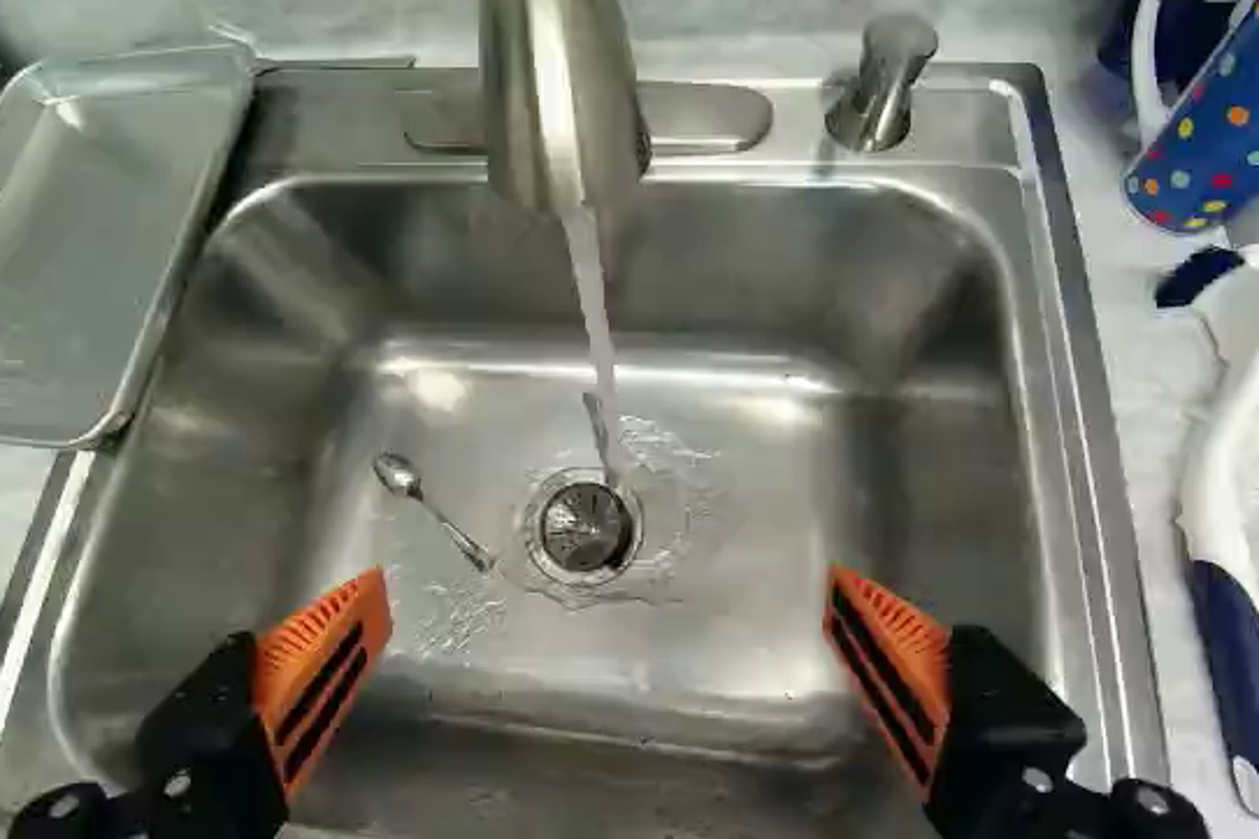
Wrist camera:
**To move the bare metal tray at pixel <19, 324> to the centre of the picture, should it be slid left or right?**
right

**Panning which way, right or left, would be sensible if you want the bare metal tray at pixel <19, 324> centred in the shot?**
left

**Plotting raw top-origin pixel (x, y) centers on a standard y-up chart, which point sits nearer the chart's top, the drain at pixel <584, 528> or the faucet at pixel <563, 110>?**
the drain

